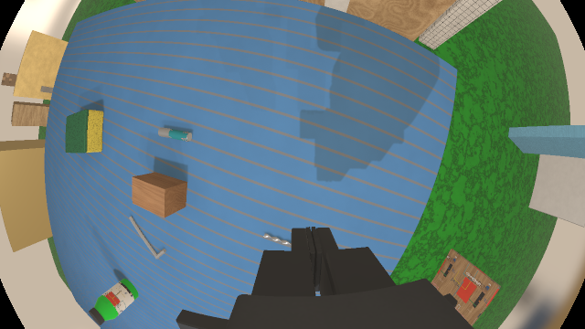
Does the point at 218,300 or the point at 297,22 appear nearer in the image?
the point at 297,22

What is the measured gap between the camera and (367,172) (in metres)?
0.183

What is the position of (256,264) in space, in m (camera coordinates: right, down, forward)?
(-0.041, 0.114, 0.200)

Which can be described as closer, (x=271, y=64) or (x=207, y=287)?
(x=271, y=64)

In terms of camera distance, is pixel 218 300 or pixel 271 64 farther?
pixel 218 300

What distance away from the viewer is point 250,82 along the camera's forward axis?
18.3 centimetres

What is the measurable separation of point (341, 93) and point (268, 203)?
13.1cm

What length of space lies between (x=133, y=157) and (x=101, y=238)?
0.701 feet

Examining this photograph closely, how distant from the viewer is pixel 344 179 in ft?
0.609

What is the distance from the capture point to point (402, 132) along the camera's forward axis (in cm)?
17.7

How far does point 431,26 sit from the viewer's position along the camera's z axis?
723 millimetres

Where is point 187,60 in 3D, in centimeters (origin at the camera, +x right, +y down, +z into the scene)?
(-12.3, -12.2, 18.4)

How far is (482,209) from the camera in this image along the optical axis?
964 millimetres

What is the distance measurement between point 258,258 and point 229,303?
0.098 m

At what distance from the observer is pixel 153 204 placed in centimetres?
15.8

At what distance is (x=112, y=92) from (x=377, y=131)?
0.369 m

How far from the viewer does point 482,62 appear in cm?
85.8

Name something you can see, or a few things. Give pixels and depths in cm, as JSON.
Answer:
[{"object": "block", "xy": [159, 193], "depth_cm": 15.7}, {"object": "battery", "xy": [175, 134], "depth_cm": 18.2}, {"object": "sponge", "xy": [84, 132], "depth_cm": 16.4}, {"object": "bottle", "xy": [122, 295], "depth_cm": 19.0}, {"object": "hex key", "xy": [146, 241], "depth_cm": 20.6}]
